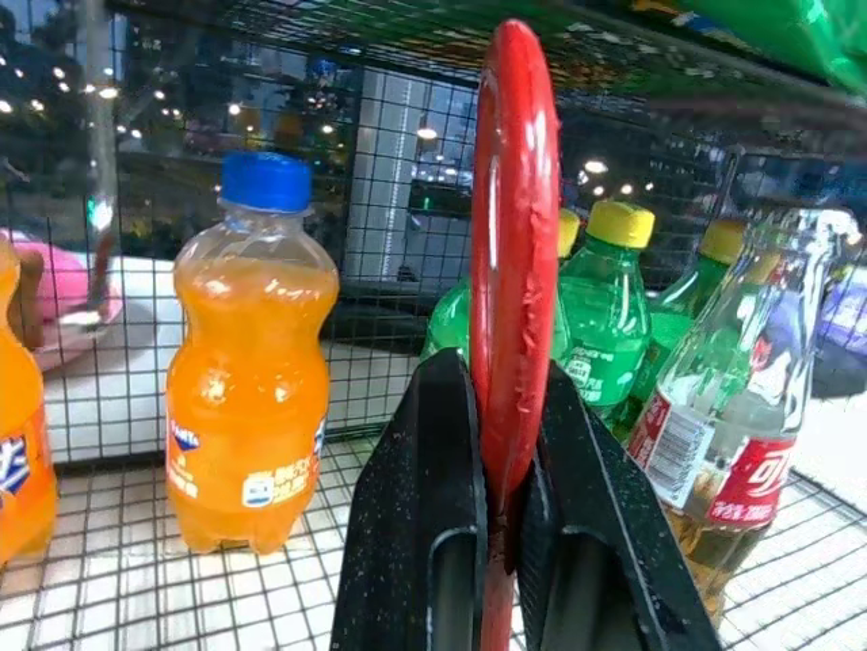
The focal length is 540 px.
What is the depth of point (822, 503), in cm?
36.2
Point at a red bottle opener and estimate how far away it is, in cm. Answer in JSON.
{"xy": [512, 259], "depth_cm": 5.7}
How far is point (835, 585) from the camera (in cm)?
29.1
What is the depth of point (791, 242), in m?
0.179
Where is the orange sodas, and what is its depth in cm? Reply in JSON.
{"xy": [251, 354], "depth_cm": 20.7}
